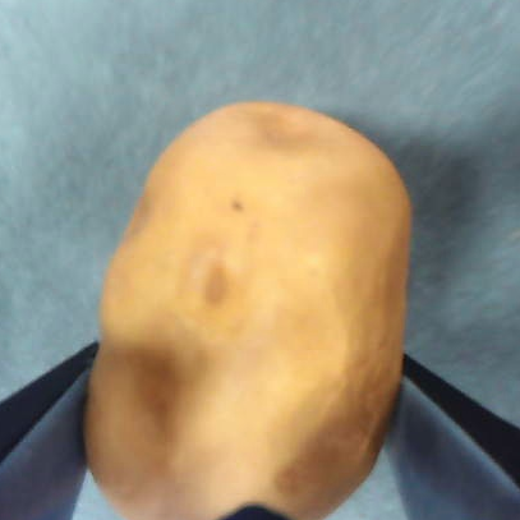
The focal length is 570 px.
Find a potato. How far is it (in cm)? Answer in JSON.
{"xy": [249, 312], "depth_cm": 8.6}
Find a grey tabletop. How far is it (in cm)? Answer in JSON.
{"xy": [492, 109], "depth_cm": 14.5}
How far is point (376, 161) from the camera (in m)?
0.104
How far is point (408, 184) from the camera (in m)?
0.149
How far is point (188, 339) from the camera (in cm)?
8.7
